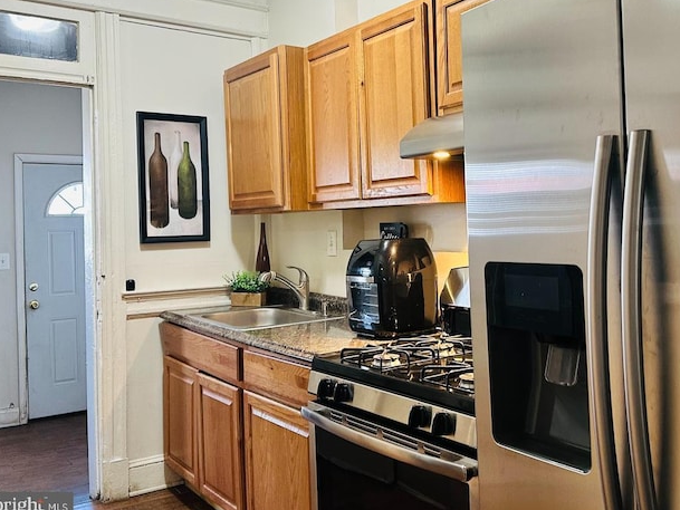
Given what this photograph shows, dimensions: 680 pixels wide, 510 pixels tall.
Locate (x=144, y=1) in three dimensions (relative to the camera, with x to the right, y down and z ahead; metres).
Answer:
(-0.99, -1.28, 3.35)

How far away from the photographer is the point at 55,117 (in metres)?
4.77

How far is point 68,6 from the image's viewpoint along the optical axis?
316 cm

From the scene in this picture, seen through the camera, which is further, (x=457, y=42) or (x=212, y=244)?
(x=212, y=244)

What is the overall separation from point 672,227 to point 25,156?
456 centimetres

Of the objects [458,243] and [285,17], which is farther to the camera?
[285,17]

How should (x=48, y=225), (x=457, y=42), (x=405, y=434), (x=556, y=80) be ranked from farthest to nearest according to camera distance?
1. (x=48, y=225)
2. (x=457, y=42)
3. (x=405, y=434)
4. (x=556, y=80)

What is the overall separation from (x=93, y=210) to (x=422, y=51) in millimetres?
1894

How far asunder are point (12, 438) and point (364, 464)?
11.1 ft

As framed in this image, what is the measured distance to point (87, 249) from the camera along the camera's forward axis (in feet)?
11.0

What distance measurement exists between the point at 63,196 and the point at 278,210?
2541 millimetres

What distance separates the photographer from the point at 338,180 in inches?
104

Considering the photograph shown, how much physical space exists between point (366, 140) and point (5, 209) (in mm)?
3221

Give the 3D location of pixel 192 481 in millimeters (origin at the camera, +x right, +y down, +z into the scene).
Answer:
(-685, 1053, 3085)

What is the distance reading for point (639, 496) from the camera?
1.10 meters

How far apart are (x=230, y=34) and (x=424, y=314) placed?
2.07 meters

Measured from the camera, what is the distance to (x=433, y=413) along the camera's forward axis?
1621 millimetres

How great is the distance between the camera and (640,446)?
43.0 inches

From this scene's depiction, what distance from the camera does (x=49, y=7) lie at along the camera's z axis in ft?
10.3

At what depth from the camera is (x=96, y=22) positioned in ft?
10.6

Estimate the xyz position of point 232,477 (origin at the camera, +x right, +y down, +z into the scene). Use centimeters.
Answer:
(-44, 91, 271)

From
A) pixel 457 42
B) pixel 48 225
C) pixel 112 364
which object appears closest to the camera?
pixel 457 42
